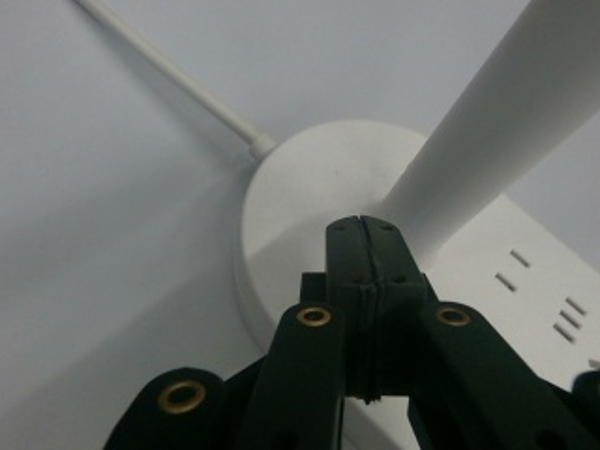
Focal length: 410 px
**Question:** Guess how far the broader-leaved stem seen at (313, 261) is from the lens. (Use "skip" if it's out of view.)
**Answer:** skip

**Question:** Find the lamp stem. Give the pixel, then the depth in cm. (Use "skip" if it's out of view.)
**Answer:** (524, 113), 7.2 centimeters

